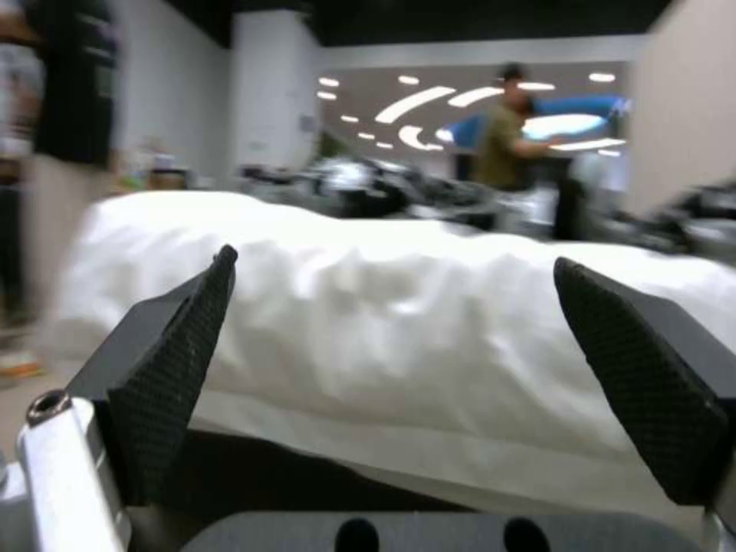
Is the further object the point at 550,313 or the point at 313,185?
the point at 313,185

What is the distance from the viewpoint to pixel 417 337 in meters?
0.376

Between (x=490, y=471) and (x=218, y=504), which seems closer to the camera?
(x=490, y=471)

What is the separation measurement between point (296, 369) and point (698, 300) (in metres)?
0.389

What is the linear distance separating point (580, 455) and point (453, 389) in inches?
4.58

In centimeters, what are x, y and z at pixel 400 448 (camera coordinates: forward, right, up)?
(37.5, 3.2, -12.8)

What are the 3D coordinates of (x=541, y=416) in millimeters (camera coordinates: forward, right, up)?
(340, 158, -95)

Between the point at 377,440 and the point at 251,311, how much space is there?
0.561 feet

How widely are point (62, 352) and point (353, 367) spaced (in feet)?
1.234

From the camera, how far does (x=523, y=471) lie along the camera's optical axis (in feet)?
1.140

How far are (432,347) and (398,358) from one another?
34 mm

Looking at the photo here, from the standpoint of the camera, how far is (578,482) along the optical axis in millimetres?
331

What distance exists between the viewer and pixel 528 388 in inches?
13.58

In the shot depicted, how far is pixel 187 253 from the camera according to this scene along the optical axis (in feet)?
1.497

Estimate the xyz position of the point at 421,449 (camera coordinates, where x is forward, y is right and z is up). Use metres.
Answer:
(0.371, 0.053, -0.128)

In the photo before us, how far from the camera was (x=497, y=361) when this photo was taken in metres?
0.355

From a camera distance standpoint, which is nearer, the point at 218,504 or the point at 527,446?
the point at 527,446

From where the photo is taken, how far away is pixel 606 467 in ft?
1.055

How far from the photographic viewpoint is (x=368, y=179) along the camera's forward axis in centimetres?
55.1

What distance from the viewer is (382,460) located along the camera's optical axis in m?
0.381

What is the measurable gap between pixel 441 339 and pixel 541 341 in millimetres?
92
